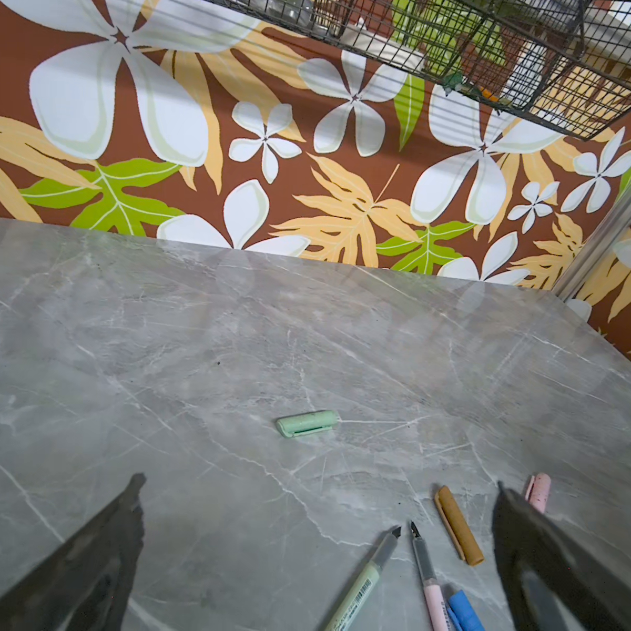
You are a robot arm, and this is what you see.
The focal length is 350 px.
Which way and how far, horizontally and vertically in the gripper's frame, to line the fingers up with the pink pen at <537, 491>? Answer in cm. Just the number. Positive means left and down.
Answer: (-22.0, 21.7)
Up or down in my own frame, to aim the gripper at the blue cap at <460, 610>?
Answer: down
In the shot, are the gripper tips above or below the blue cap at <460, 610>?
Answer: above
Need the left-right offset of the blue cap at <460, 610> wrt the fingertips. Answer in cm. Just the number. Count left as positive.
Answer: -10.4
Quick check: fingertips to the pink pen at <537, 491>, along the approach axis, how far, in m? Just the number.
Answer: 0.173
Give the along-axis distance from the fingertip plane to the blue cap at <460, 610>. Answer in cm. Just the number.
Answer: 7.3
